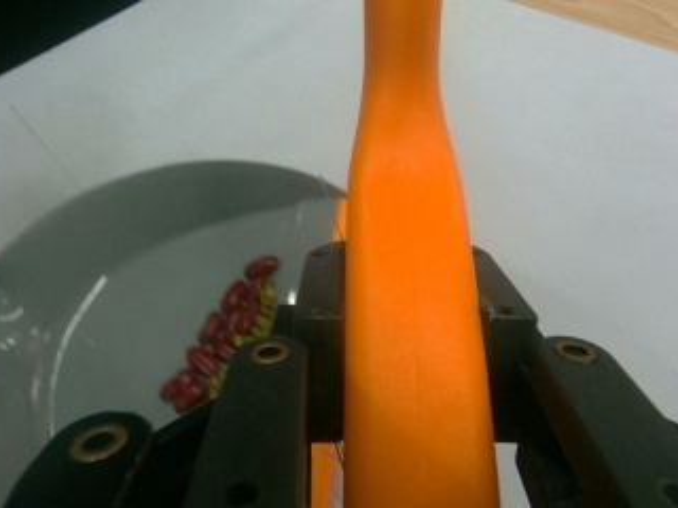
Measured from the camera, pixel 206,227 is twenty-four centimetres away.
The estimated depth of pixel 598,121 from the camera is twenty-four centimetres.
From pixel 327,176 to pixel 598,121 it is fifteen centimetres.
The 3D distance between pixel 206,227 and pixel 348,415 comes to nineteen centimetres.
The segment joining pixel 543,208 and pixel 393,466 has a length of eighteen centimetres.
The camera sees pixel 39,174 at a depth of twenty-nine centimetres.
The distance from the camera to pixel 393,466 comes out to seven centimetres.
